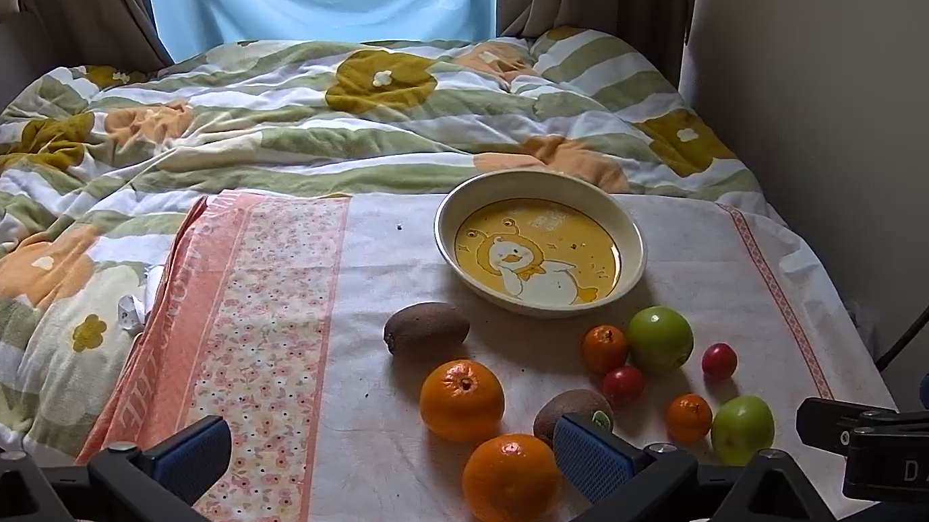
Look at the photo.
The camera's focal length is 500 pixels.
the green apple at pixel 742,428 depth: 28.3 cm
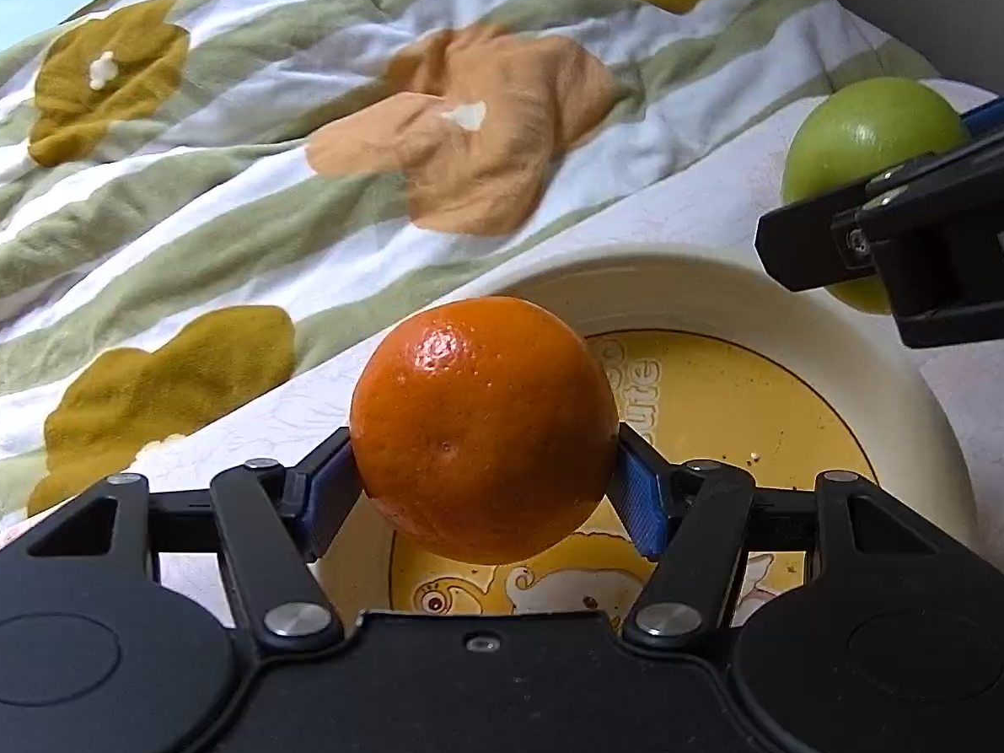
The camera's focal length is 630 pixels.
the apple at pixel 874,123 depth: 10.5 cm
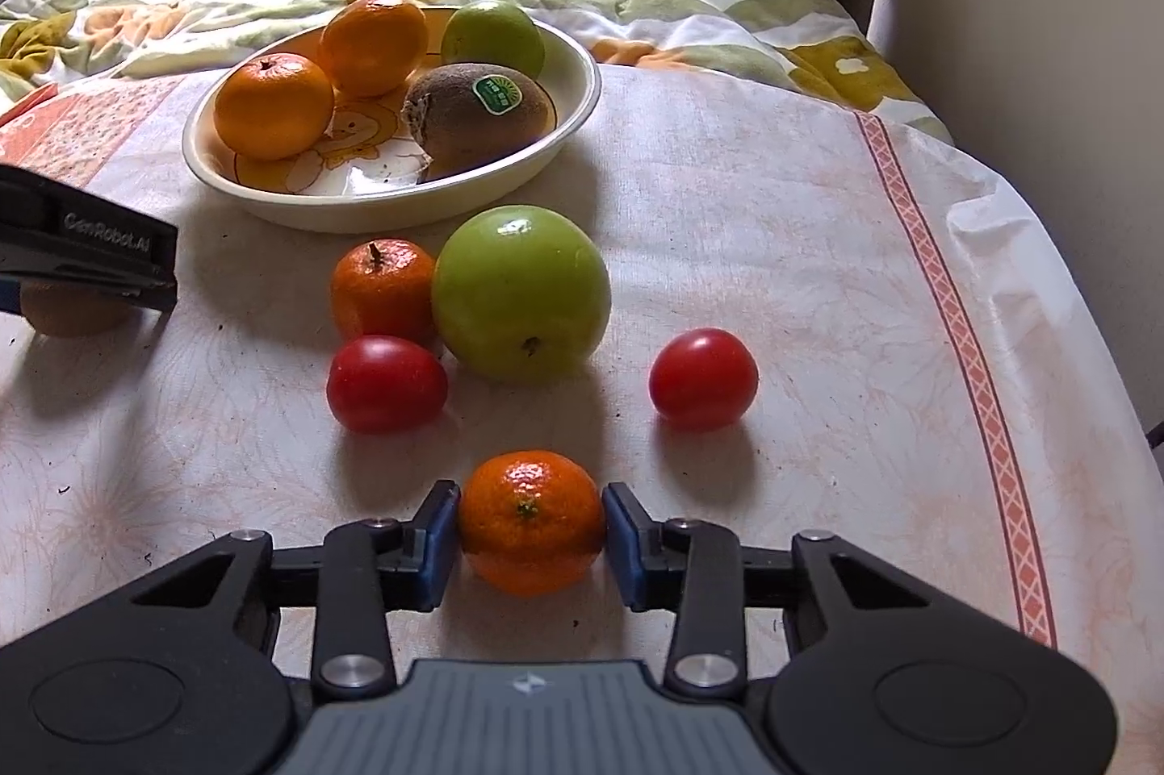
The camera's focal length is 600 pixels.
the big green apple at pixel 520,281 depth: 16.3 cm
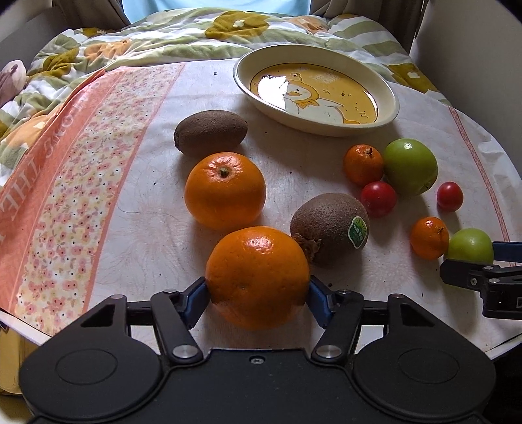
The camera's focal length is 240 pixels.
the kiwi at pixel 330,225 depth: 14.4 cm
